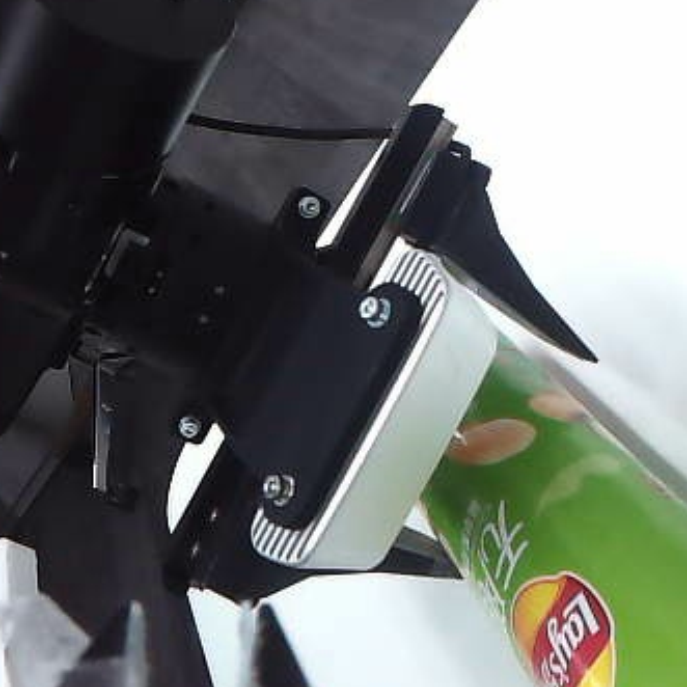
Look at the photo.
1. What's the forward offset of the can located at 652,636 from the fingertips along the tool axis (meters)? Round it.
About 0.07 meters.
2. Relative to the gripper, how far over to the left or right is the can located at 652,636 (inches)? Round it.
Right by 4 inches.
